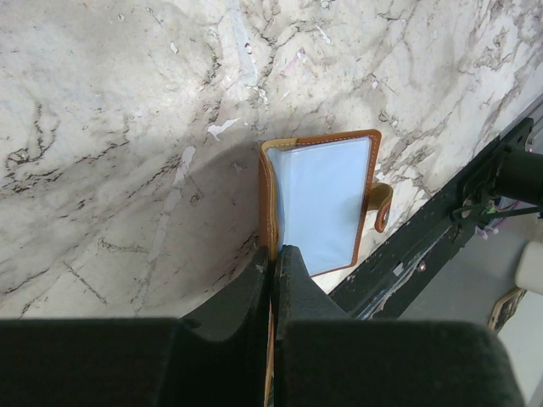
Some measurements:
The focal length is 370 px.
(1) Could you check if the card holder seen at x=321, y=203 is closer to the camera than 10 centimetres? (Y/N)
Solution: N
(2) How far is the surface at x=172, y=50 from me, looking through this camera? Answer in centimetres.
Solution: ~16.7 centimetres
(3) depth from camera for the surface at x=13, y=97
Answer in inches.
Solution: ~5.4 inches
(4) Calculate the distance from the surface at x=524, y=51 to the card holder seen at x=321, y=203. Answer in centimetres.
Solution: ~38.5 centimetres
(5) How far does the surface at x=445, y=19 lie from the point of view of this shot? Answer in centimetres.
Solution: ~29.3 centimetres
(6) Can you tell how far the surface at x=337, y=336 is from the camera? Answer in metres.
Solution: ~0.032 metres
